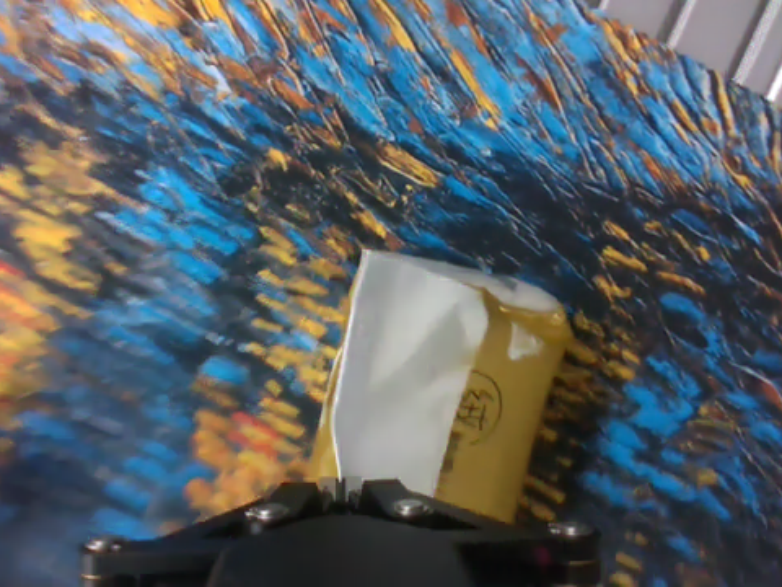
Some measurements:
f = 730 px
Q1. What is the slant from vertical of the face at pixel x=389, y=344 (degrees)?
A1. 84

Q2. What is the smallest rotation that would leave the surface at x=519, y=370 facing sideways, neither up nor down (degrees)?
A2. 66

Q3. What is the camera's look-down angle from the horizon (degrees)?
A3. 80

